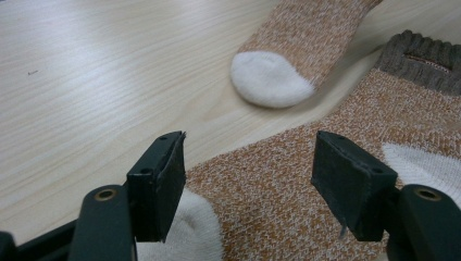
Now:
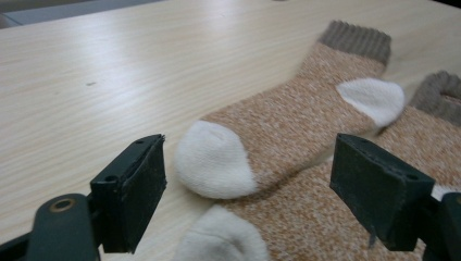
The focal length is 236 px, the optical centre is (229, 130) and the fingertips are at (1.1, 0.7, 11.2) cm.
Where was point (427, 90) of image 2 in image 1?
[392, 51]
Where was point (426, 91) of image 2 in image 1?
[391, 52]
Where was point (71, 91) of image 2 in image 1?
[9, 83]
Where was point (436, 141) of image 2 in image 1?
[398, 101]
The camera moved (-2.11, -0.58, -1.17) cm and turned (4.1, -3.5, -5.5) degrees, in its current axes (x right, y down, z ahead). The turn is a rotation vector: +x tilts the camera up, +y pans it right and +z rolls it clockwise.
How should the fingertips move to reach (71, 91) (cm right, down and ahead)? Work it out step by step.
Match in image 1: (9, 83)
Lens distortion: small
Without the rotation = (9, 83) rotated by (-4.1, 3.5, 5.5) degrees = (42, 84)
Disparity in x = 42 - 71 = -29 px
Pixels from centre = 42 - 229 = -187 px
Depth = (focal length * move right - pixels from centre * move ahead) / disparity = (236 * (-2.11) - (-187) * (-1.17)) / (-29) = (-497.96 - 218.79) / (-29) = -716.75 / (-29) = 24.7 cm
Right of the camera ~ -16.7 cm
Down from the camera ~ -4.0 cm
Offset = (right, down, depth) - fingertips = (-16.7, -4.0, 24.7) - (1.1, 0.7, 11.2) = (-17.8, -4.7, 13.5) cm
Between the fingers? no
